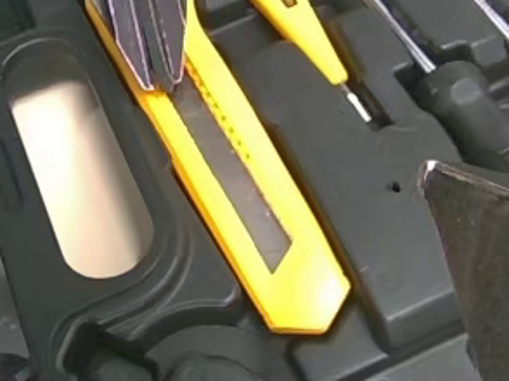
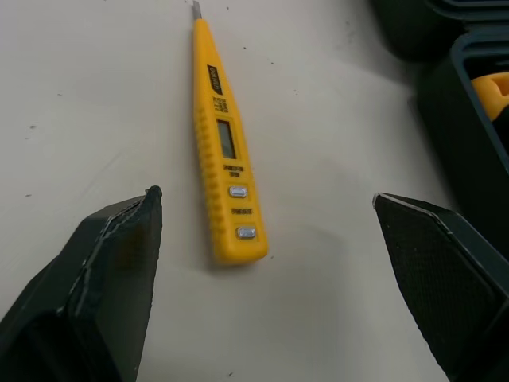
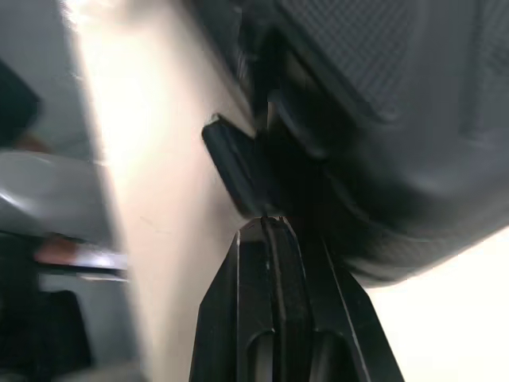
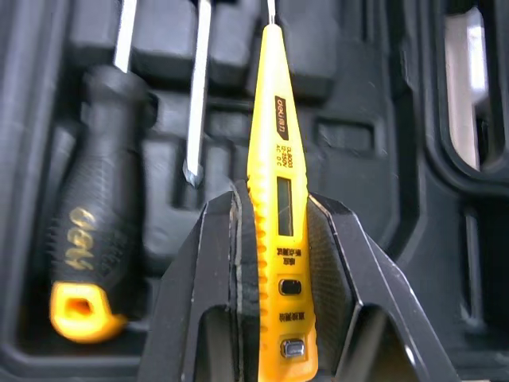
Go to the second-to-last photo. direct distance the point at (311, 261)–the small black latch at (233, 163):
0.05m
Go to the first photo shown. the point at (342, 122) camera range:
0.20m
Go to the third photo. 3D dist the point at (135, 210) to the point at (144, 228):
0.01m
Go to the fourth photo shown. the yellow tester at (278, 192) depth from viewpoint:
0.09m
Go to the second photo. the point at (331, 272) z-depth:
0.10m
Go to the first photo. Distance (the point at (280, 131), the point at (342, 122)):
0.02m
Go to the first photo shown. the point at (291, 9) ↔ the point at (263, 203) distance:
0.07m
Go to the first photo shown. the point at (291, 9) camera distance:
0.22m
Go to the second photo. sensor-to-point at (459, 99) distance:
0.13m
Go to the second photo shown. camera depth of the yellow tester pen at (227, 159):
0.11m
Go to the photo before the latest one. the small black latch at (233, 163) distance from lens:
0.10m
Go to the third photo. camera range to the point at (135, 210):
0.14m
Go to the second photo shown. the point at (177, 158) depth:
0.11m
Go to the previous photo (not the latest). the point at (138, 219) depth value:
0.13m
